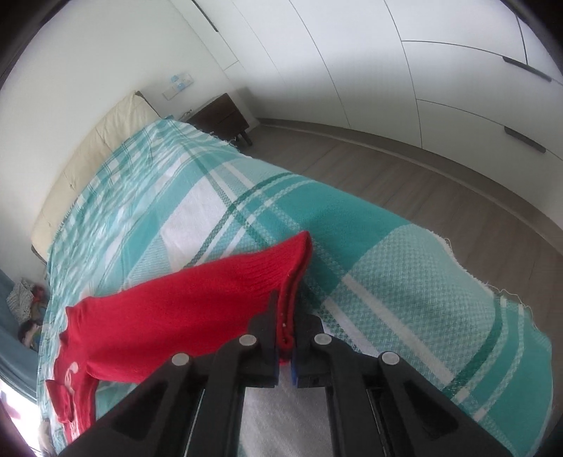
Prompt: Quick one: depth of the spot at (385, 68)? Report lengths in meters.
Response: It's roughly 0.493 m from the lens.

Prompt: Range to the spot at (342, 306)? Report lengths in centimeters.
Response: Estimated at 9.7 cm.

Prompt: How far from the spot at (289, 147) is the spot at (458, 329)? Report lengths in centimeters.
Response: Approximately 132.0 cm.

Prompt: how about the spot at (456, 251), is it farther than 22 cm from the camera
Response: Yep.

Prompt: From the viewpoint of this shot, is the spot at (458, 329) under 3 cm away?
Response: Nope.

